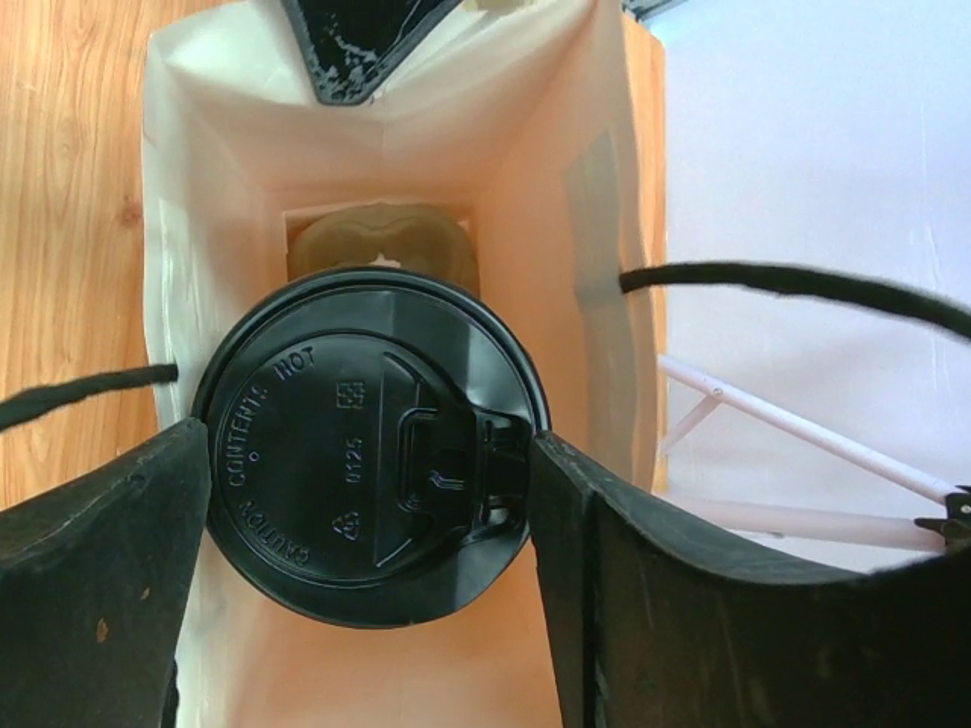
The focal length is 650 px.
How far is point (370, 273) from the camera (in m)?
0.151
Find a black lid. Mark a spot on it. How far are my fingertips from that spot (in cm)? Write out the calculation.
Where the fingertips would meet: at (366, 439), depth ~ 14.9 cm
Black lid: at (369, 405), depth ~ 14.8 cm
Ahead = object depth - fingertip depth = 14.8 - 14.9 = -0.1 cm
Right of the fingertips ~ 0.1 cm
Down from the fingertips ~ -0.8 cm
Straight-line distance = sqrt(ahead**2 + right**2 + down**2) = sqrt((-0.1)**2 + 0.1**2 + (-0.8)**2) = 0.8 cm
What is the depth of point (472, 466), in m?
0.147
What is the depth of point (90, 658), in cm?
9.1
